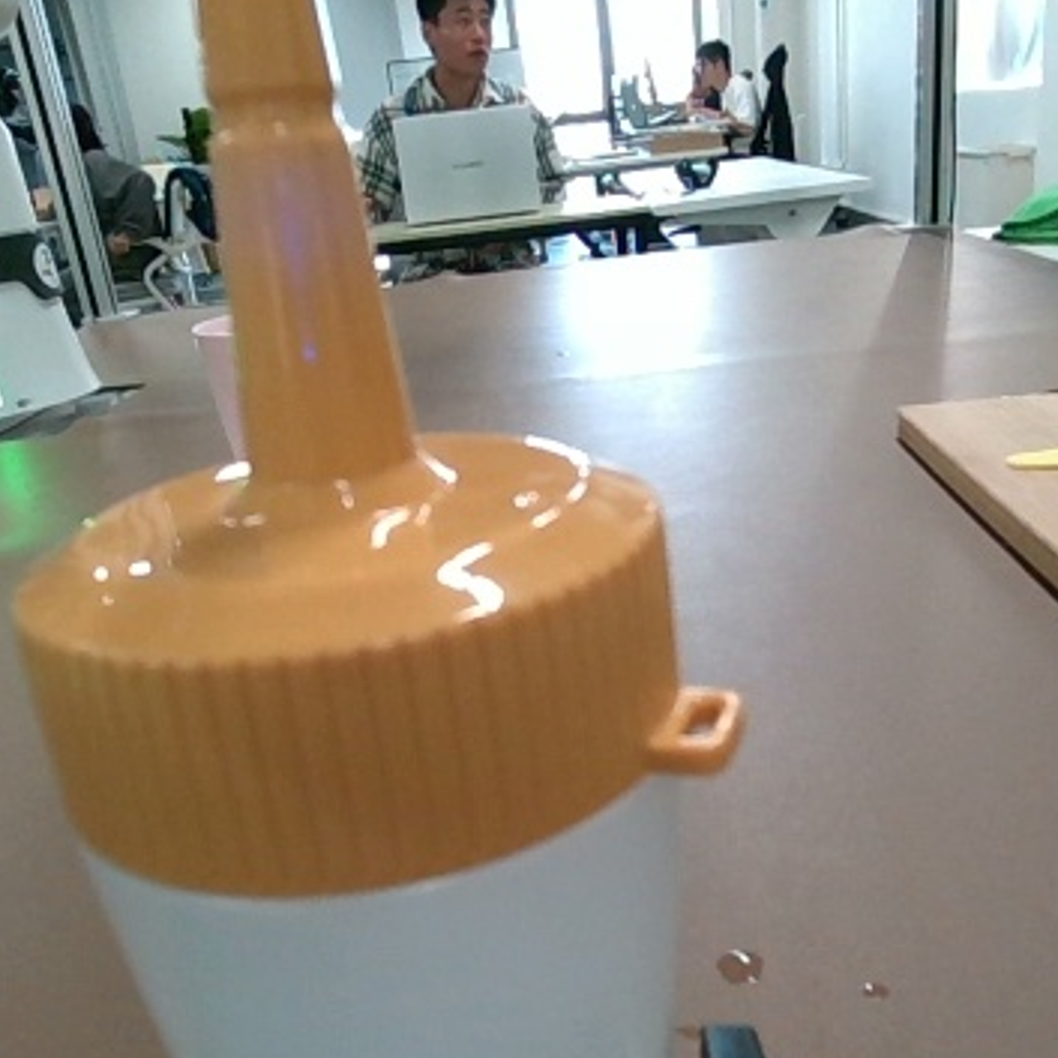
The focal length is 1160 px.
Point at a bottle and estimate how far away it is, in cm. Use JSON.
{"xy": [373, 729], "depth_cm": 7.6}
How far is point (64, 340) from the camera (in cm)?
101.2
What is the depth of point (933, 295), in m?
1.112
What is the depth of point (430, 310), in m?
1.369
